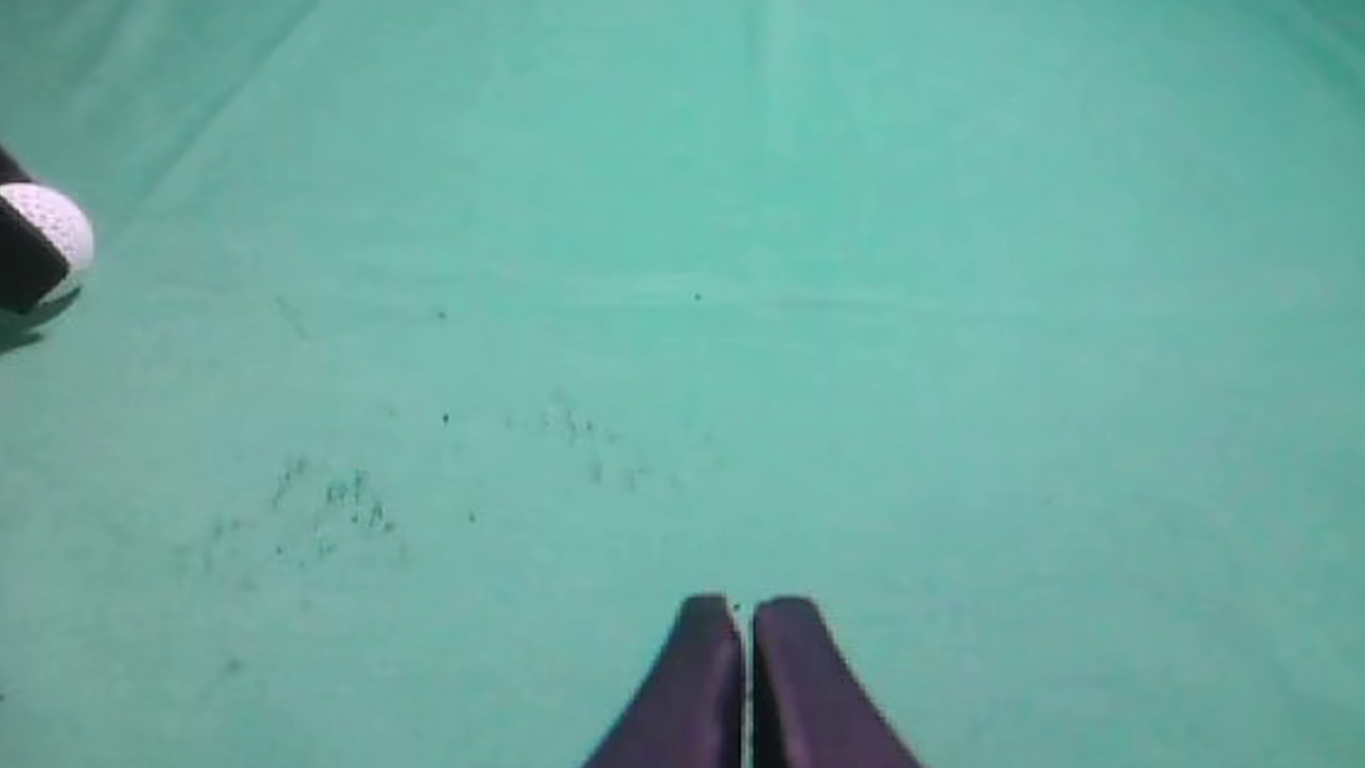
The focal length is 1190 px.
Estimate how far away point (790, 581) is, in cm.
29.3
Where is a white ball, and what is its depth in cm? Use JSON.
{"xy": [49, 210], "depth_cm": 38.5}
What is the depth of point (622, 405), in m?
0.348
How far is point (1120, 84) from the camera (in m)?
0.502
